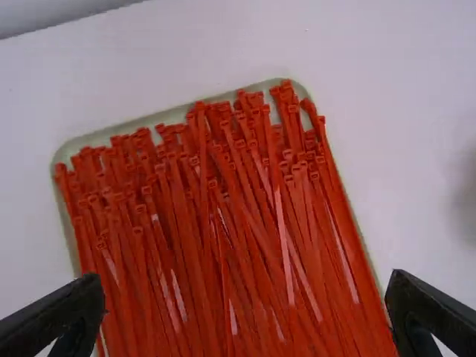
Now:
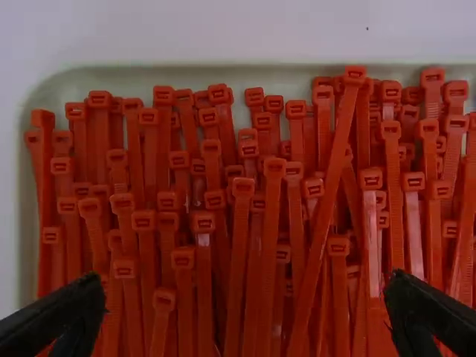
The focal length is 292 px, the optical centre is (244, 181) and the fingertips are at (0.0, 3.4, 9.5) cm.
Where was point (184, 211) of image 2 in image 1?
[138, 189]
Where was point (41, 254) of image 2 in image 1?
[75, 230]
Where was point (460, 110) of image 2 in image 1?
[258, 105]
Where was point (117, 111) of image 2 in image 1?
[95, 154]
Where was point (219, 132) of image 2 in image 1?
[146, 149]
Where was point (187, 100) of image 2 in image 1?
[128, 139]
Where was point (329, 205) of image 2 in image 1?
[204, 166]
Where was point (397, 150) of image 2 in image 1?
[230, 132]
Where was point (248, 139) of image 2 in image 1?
[160, 148]
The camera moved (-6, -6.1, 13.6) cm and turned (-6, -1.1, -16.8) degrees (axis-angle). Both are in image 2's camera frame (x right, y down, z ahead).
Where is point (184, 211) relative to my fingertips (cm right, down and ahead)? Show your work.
Match in image 1: (138, 189)
Lens distortion: small
Corrected for the turn = (138, 189) rotated by (6, 1.1, 16.8) degrees = (150, 129)
Shift in y = 129 - 211 = -82 px
Pixels from centre = 129 - 181 = -52 px
Depth = (focal length · move down - pixels from centre · move ahead) / shift = (292 · (-6.1) - (-52) · 13.6) / (-82) = (-1781.2 - (-707.2)) / (-82) = -1074 / (-82) = 13.1 cm
Right of the camera = (x - centre x) · depth / focal length = (184 - 244) · 13.1 / 292 = -2.7 cm
Down from the camera = (y - centre y) · depth / focal length = (211 - 181) · 13.1 / 292 = 1.3 cm
From the fingertips = (right, down, depth) - fingertips = (-2.7, 1.3, 13.1) - (0.0, 3.4, 9.5) = (-2.7, -2.1, 3.6) cm
Would closing now pinch that exact spot? no
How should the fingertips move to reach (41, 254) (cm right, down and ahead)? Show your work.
Match in image 1: (75, 230)
Lens distortion: small
Corrected for the turn = (75, 230) rotated by (6, 1.1, 16.8) degrees = (80, 150)
Shift in y = 150 - 254 = -104 px
Pixels from centre = 150 - 181 = -31 px
Depth = (focal length · move down - pixels from centre · move ahead) / shift = (292 · (-6.1) - (-31) · 13.6) / (-104) = (-1781.2 - (-421.6)) / (-104) = -1359.6 / (-104) = 13.1 cm
Right of the camera ≈ -9.3 cm
Down from the camera ≈ 3.3 cm
From the fingertips = (right, down, depth) - fingertips = (-9.3, 3.3, 13.1) - (0.0, 3.4, 9.5) = (-9.3, -0.1, 3.6) cm
Would closing now pinch that exact spot? no
